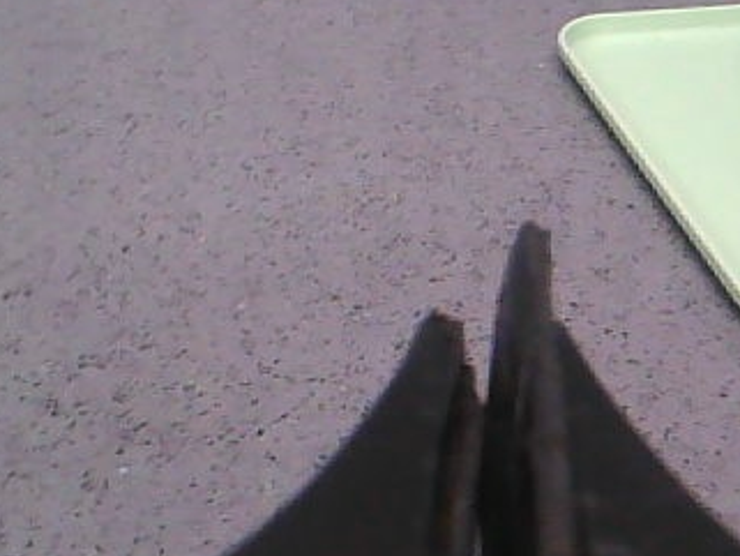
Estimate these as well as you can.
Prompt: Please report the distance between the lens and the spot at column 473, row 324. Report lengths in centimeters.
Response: 40.3 cm

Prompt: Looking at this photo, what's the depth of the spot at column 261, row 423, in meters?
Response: 0.369 m

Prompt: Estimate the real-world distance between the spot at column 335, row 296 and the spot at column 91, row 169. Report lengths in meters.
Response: 0.135 m

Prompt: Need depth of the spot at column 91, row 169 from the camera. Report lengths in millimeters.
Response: 488 mm

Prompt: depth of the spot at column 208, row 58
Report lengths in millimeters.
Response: 570 mm

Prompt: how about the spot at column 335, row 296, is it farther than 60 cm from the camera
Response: no

